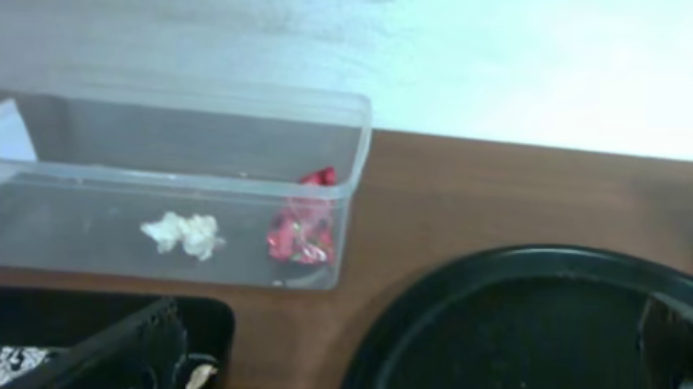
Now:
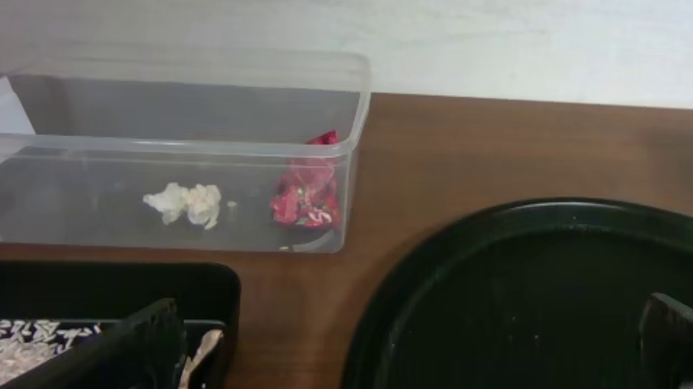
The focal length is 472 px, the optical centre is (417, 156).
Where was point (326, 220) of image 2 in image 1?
[320, 257]
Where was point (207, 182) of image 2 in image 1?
[205, 213]
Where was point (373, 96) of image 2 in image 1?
[373, 136]
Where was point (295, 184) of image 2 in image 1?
[291, 218]
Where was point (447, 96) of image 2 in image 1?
[442, 135]
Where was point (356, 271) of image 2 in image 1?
[348, 309]
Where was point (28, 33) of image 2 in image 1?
[32, 53]
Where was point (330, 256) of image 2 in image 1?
[323, 293]
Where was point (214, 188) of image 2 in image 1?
[211, 219]
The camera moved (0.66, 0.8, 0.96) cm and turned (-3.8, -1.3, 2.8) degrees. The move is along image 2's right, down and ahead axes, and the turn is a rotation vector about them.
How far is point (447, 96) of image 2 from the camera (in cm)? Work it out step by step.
In image 1: (442, 135)
Lens distortion: small
With the camera's turn undone = (442, 135) rotated by (3.8, 1.3, -2.8) degrees = (451, 102)
Parallax in y = 102 - 96 = 6 px, too small to triangulate
Depth ≈ 63.0 cm
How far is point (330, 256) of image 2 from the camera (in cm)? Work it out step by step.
In image 1: (323, 293)
Lens distortion: small
With the camera's turn undone = (323, 293) rotated by (3.8, 1.3, -2.8) degrees = (341, 263)
Parallax in x = 341 - 330 = 11 px
Pixels from centre = 341 - 417 = -76 px
Depth = (focal length * move right - pixels from centre * move ahead) / parallax = (472 * 0.66 - (-76) * 0.96) / 11 = (311.52 - (-72.96)) / 11 = 384.48 / 11 = 35.0 cm
